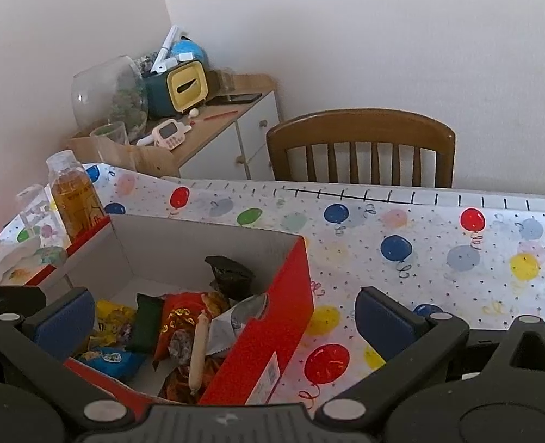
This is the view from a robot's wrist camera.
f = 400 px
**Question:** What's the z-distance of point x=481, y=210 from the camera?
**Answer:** 55.3 cm

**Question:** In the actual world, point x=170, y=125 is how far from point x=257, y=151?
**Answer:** 33.7 cm

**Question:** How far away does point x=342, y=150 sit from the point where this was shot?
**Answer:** 98.8 cm

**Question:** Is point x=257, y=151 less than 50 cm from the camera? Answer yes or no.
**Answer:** No

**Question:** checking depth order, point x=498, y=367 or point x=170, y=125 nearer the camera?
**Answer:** Point x=498, y=367

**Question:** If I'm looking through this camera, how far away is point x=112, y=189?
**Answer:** 74.4 cm

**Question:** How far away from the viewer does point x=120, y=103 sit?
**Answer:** 98.2 cm

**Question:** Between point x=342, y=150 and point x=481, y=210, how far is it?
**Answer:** 48.5 cm

